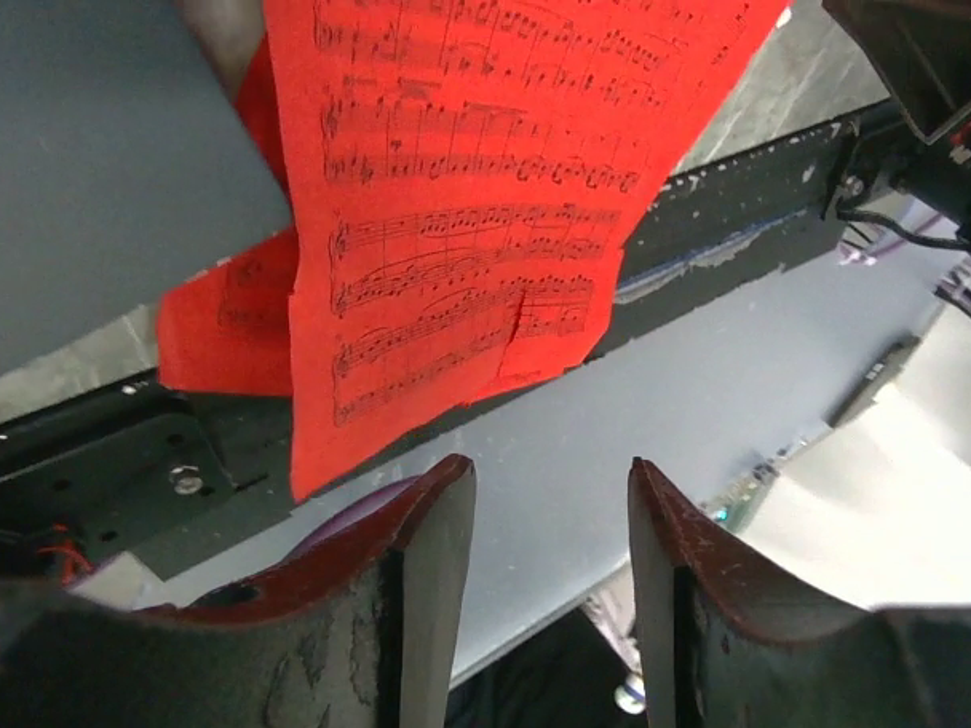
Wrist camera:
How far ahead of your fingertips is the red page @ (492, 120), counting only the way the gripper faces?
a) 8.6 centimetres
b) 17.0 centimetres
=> b
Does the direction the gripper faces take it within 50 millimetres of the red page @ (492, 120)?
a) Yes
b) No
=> a
